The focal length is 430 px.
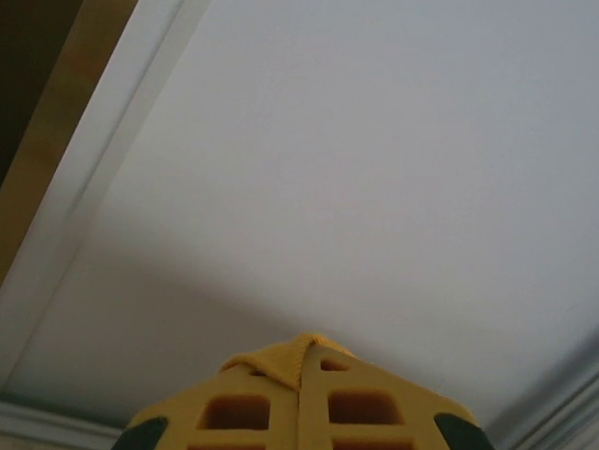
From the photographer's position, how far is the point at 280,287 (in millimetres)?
668

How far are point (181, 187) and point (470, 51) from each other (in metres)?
0.418

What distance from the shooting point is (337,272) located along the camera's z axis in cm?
67.4

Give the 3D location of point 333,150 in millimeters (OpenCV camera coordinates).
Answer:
(46, -101, 576)

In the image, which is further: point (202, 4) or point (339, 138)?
point (339, 138)

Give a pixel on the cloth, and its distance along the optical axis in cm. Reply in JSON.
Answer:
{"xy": [300, 352], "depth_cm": 8.7}

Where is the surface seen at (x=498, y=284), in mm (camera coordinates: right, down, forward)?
(347, 103, 754)

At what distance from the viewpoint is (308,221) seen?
62.2 cm

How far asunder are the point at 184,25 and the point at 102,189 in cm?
22.8

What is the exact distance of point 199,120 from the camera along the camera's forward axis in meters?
0.524

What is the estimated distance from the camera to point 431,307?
75.0 cm

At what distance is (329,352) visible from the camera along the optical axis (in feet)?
0.285

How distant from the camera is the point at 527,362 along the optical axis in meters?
0.873

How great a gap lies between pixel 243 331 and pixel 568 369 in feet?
2.205

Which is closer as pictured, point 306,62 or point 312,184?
point 306,62

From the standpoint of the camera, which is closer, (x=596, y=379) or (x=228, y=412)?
(x=228, y=412)

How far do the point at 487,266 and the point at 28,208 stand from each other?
0.695 meters

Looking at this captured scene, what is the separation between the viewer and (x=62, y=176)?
0.521 meters
